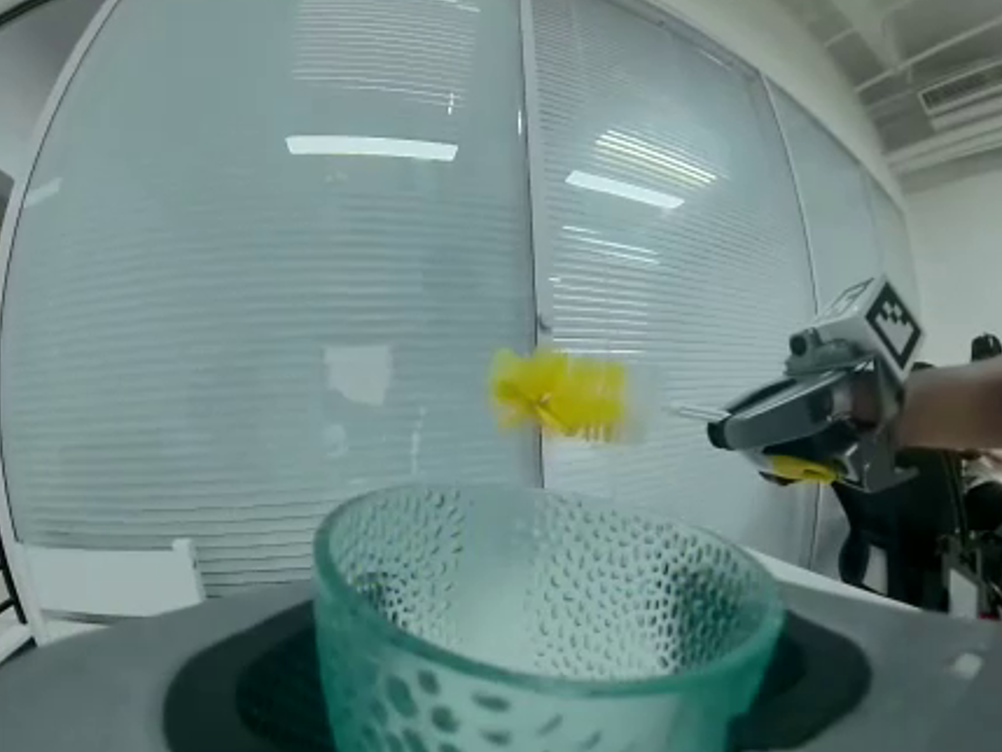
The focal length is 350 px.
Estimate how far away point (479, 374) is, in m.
0.617
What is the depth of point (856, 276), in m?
1.232
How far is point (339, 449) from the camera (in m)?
0.529
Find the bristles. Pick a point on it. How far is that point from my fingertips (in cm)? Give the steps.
Where the fingertips would meet: at (560, 564), depth ≈ 11.0 cm
Bristles: at (557, 391), depth ≈ 22.8 cm
Ahead = object depth - fingertip depth = 22.8 - 11.0 = 11.8 cm
Right of the fingertips ≈ 0.5 cm
Down from the fingertips ≈ -6.1 cm
Distance = √(ahead² + right² + down²) = √(11.8² + 0.5² + (-6.1)²) = 13.3 cm
